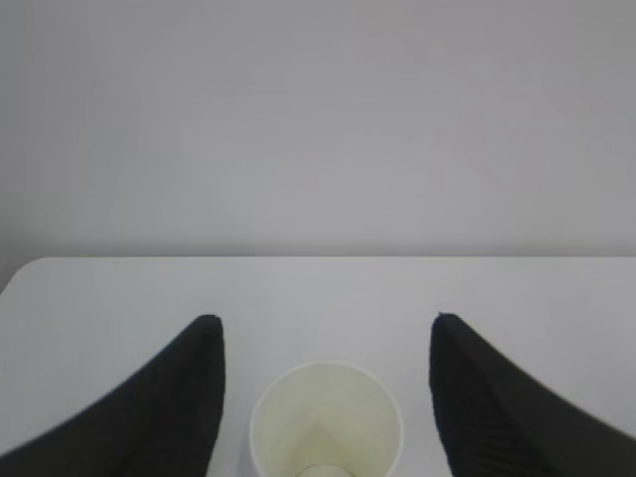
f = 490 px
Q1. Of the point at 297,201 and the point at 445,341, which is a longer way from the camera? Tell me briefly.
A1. The more distant is the point at 297,201.

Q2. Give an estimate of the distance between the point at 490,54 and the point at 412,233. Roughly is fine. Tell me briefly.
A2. I get 211 mm.

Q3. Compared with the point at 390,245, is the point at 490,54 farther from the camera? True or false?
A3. False

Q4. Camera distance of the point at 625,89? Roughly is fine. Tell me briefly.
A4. Close to 442 mm.

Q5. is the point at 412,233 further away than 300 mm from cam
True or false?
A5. True

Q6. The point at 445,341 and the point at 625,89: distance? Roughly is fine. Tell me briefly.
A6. It comes to 442 mm.

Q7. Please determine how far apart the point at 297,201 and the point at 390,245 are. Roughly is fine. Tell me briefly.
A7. Roughly 125 mm in a straight line.

